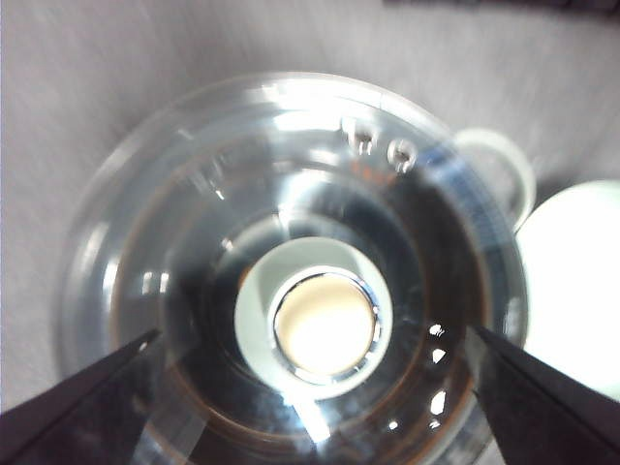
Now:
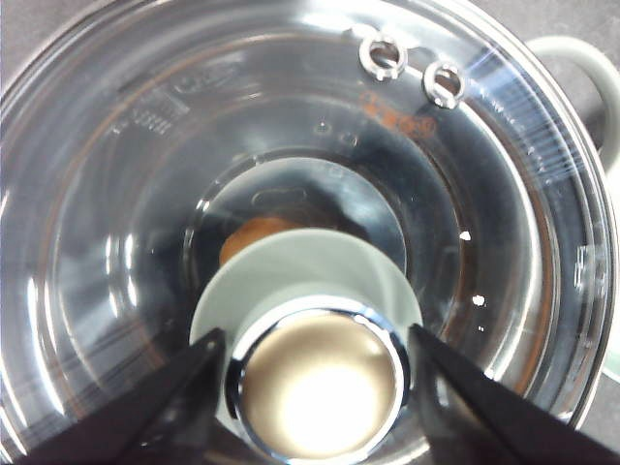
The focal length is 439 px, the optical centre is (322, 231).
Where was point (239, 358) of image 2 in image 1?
[277, 303]
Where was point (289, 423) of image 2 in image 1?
[304, 347]
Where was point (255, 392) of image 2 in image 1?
[284, 325]
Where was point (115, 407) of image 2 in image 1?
on the gripper
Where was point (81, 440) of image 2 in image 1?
on the gripper
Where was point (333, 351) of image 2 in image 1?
[333, 300]
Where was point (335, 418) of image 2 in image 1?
[333, 345]
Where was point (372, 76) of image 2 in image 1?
[354, 152]
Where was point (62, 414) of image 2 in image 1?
hidden
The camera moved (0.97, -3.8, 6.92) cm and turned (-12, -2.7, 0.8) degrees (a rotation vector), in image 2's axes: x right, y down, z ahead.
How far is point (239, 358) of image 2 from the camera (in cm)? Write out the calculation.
In image 1: (277, 303)
Lens distortion: small
Without the rotation = (277, 303) rotated by (12, 2.7, -0.8) degrees = (299, 211)
Shift in y = 211 - 358 = -147 px
Pixels from centre = 211 - 231 = -20 px
Depth = (focal length * move down - pixels from centre * move ahead) / shift = (439 * (-3.8) - (-20) * 6.92) / (-147) = (-1668.2 - (-138.4)) / (-147) = -1529.8 / (-147) = 10.4 cm
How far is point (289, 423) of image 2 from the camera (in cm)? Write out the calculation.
In image 1: (304, 347)
Lens distortion: small
Without the rotation = (304, 347) rotated by (12, 2.7, -0.8) degrees = (326, 253)
Shift in y = 253 - 423 = -170 px
Pixels from centre = 253 - 231 = 22 px
Depth = (focal length * move down - pixels from centre * move ahead) / shift = (439 * (-3.8) - 22 * 6.92) / (-170) = (-1668.2 - 152.24) / (-170) = -1820.44 / (-170) = 10.7 cm
